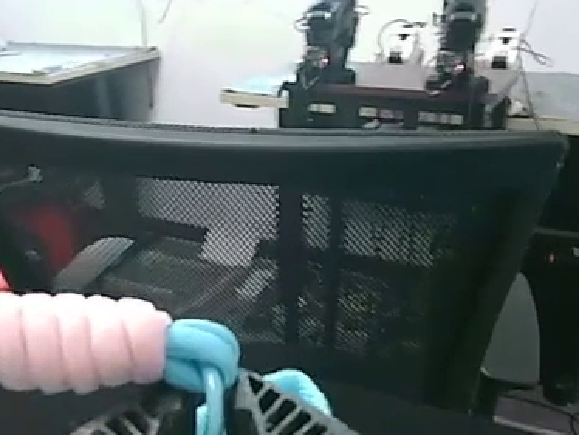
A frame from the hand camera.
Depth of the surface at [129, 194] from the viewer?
approx. 51.5 centimetres
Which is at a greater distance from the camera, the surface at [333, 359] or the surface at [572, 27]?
the surface at [572, 27]
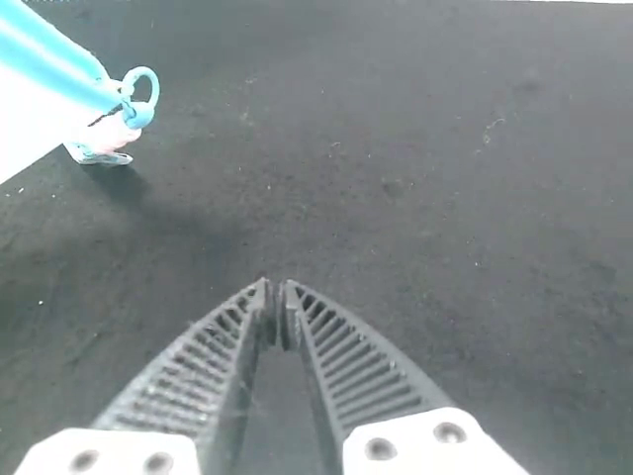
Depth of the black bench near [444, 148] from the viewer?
approx. 28.9 centimetres
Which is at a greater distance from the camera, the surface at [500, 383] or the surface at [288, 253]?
the surface at [288, 253]
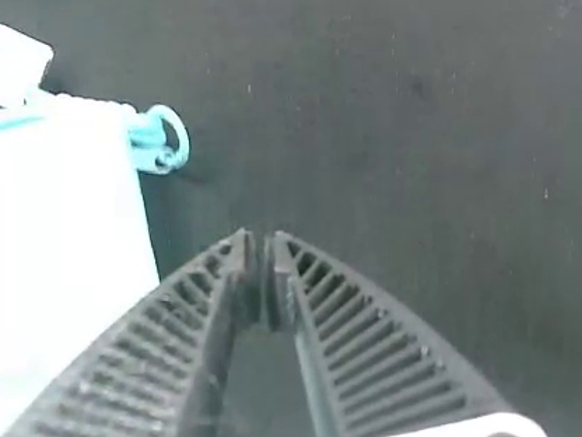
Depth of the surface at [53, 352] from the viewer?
approx. 20.8 centimetres
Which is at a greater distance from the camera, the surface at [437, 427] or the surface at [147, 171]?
the surface at [147, 171]
